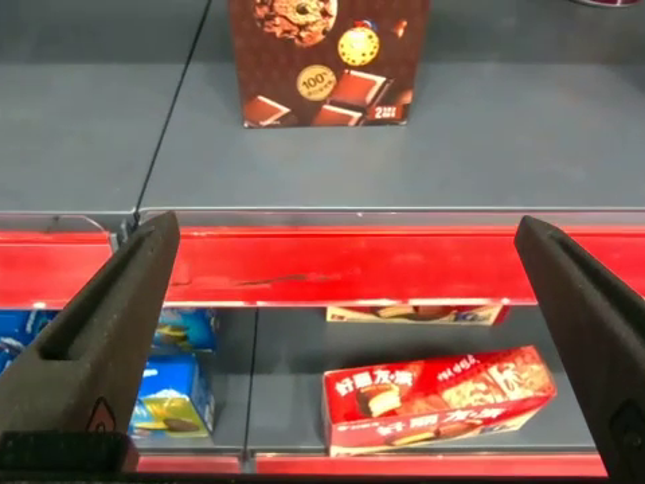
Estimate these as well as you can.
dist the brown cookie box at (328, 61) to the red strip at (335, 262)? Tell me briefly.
The brown cookie box at (328, 61) and the red strip at (335, 262) are 10.1 cm apart.
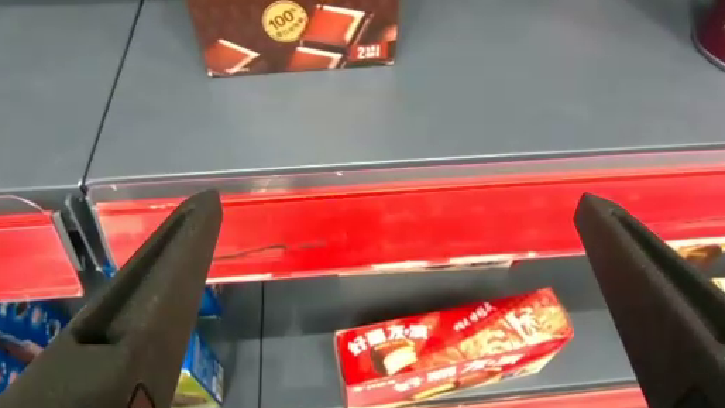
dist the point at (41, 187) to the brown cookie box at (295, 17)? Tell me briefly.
The point at (41, 187) and the brown cookie box at (295, 17) are 12.9 cm apart.
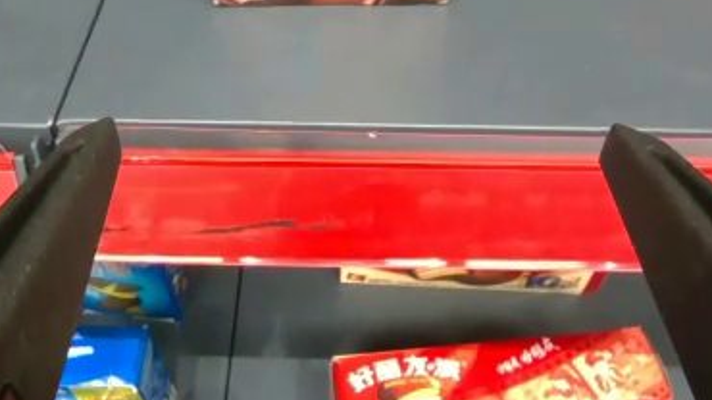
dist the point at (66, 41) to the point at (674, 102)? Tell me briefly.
The point at (66, 41) and the point at (674, 102) are 28.1 cm apart.
